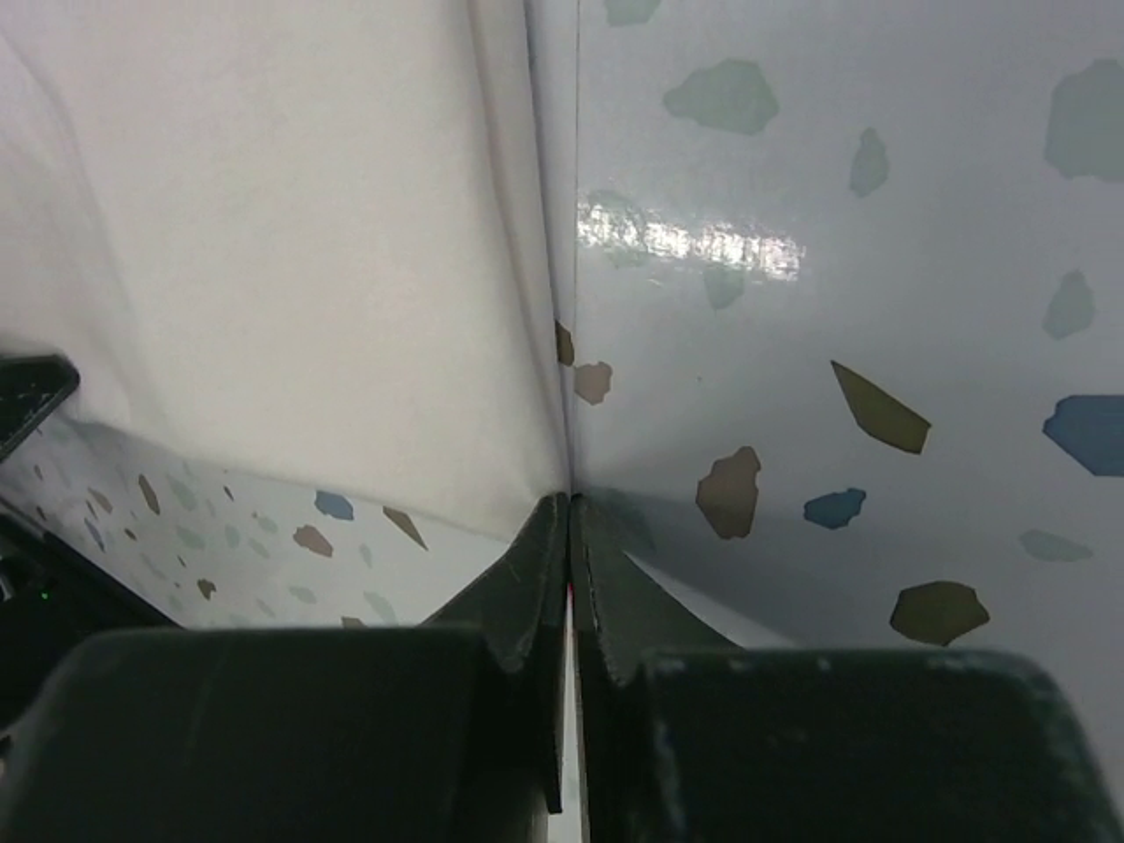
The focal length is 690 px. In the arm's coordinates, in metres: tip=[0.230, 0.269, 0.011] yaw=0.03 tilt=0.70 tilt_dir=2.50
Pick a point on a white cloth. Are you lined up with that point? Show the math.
White cloth: pixel (271, 209)
Spot straight below the gripper: (571, 513)
Offset right in the picture ≈ -0.079 m
Offset up in the picture ≈ 0.058 m
Picture right, in the arm's axes = (cos(yaw), sin(yaw)) = (cos(0.03), sin(0.03)) = (1.000, 0.030)
Picture up, in the arm's axes = (-sin(yaw), cos(yaw)) = (-0.030, 1.000)
Move = offset right * picture right + offset up * picture up = -0.079 * (1.000, 0.030) + 0.058 * (-0.030, 1.000) = (-0.081, 0.056) m
Goal = tip + move = (0.230, 0.269) + (-0.081, 0.056) = (0.149, 0.325) m
Distance to move = sqrt((-0.081)^2 + 0.056^2) = 0.098 m
Lined up (within 0.02 m)? 0.098 >= 0.02, so no
